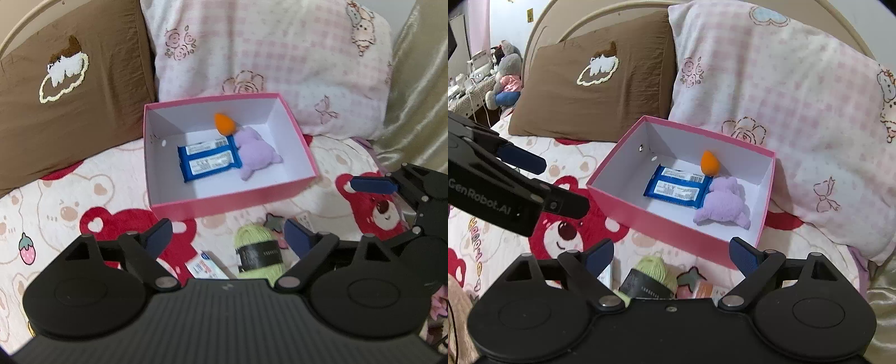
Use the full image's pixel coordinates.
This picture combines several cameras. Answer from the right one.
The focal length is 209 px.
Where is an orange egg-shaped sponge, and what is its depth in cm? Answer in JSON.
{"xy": [710, 162], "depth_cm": 41.4}
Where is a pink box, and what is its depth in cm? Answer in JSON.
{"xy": [658, 227], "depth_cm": 32.2}
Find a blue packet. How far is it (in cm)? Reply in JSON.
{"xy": [678, 190], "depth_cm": 41.6}
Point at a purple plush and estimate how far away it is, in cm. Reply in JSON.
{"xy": [725, 202], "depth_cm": 37.8}
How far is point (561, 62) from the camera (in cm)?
51.4
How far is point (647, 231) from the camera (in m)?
0.364
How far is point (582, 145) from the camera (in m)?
0.530
